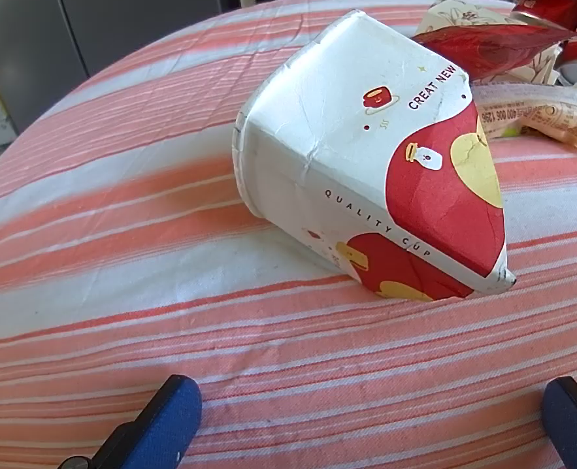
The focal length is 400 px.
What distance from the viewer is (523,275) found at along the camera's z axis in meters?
0.120

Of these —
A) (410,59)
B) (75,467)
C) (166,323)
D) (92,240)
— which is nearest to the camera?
(75,467)

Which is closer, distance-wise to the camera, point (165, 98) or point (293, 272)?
point (293, 272)

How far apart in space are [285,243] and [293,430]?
0.066m

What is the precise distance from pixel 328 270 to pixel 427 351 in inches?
1.67

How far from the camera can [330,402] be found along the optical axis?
0.104 metres

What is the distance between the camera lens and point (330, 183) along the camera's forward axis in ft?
0.331

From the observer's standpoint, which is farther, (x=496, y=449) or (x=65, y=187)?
(x=65, y=187)

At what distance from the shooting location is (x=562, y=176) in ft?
0.484

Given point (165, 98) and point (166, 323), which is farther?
point (165, 98)

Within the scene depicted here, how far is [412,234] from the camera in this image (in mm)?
96

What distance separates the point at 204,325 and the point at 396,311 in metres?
0.062

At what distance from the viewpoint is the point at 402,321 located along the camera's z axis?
0.118m

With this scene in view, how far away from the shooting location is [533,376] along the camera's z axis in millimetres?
97

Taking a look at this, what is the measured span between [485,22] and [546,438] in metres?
0.177

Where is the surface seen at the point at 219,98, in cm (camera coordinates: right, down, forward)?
(-4.3, -8.0, 22.7)

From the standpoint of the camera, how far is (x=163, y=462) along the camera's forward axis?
0.087 metres

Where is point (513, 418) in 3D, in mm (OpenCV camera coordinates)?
(61, 51, 91)

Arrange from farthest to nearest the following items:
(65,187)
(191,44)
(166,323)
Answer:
(191,44), (65,187), (166,323)

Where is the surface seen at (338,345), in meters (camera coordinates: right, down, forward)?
(0.014, 0.033, 0.116)

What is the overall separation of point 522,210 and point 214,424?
135 millimetres

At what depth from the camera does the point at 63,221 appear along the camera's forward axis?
0.179 metres

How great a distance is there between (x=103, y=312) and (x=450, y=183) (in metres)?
0.125
